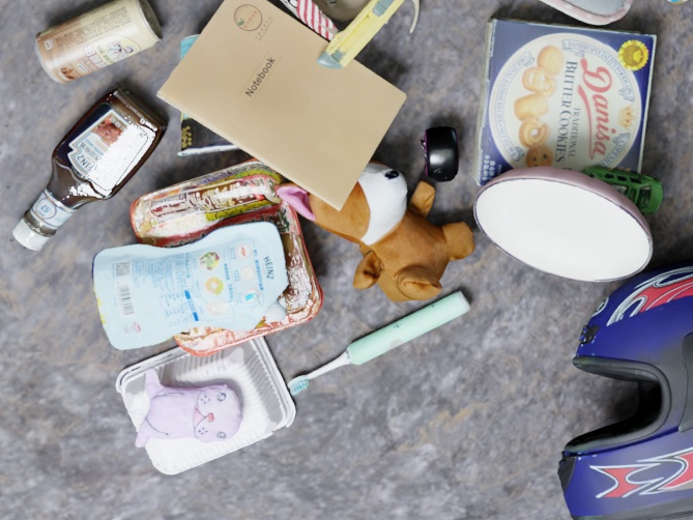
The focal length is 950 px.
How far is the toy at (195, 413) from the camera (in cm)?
99.9
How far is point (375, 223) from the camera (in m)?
0.939
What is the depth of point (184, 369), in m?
1.021
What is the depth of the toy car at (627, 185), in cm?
101.5
